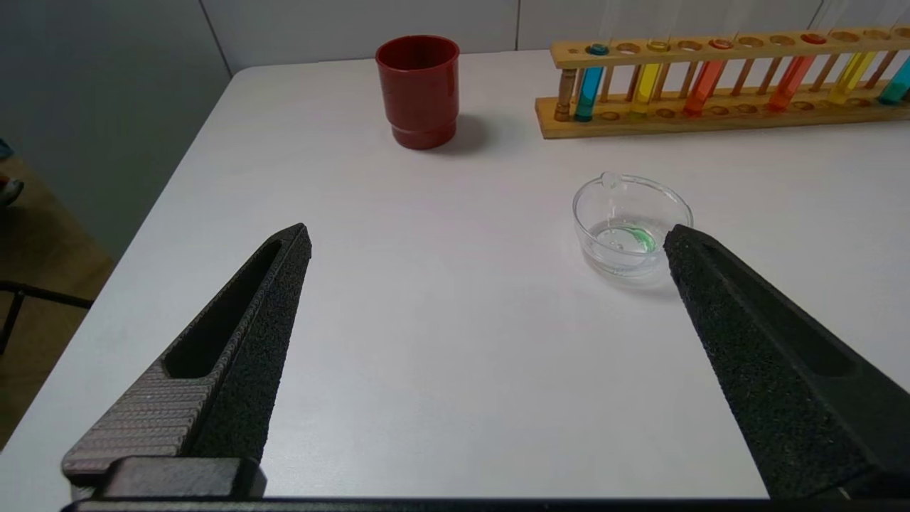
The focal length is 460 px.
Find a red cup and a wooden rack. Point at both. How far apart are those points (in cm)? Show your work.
Red cup: at (418, 57), depth: about 48.1 cm
Wooden rack: at (737, 111), depth: about 48.7 cm
Difference in the image plane: about 34.6 cm
Depth difference = 48.7 - 48.1 = 0.6 cm
Distance = sqrt(difference in the image plane^2 + depth difference^2) = sqrt(34.6^2 + 0.6^2) = 34.6 cm
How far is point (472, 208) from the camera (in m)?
0.418
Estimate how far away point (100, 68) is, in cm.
65.3
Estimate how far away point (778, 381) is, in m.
0.079
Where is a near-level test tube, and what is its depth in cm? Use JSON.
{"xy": [658, 43], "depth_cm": 43.9}
